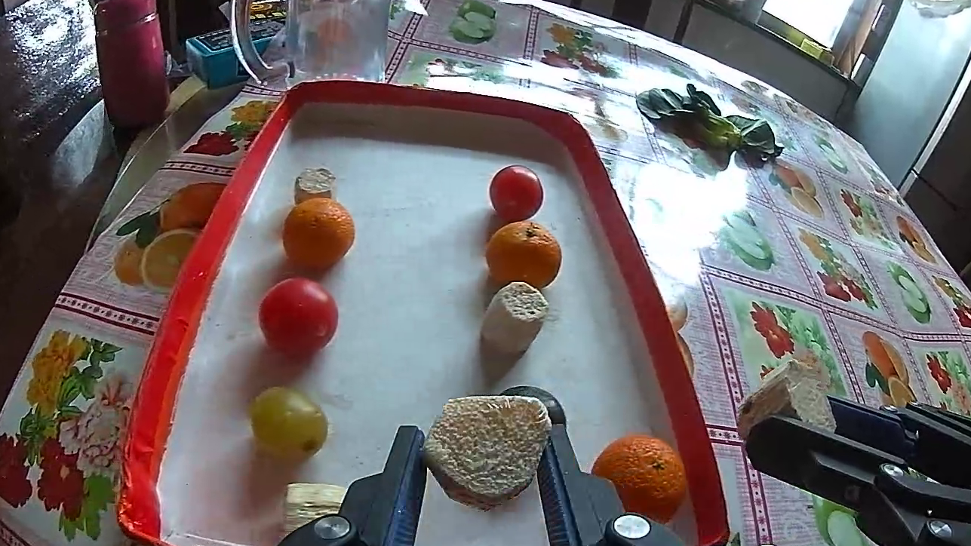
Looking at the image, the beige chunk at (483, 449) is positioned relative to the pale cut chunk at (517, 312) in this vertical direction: down.
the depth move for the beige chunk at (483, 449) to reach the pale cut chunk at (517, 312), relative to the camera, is farther
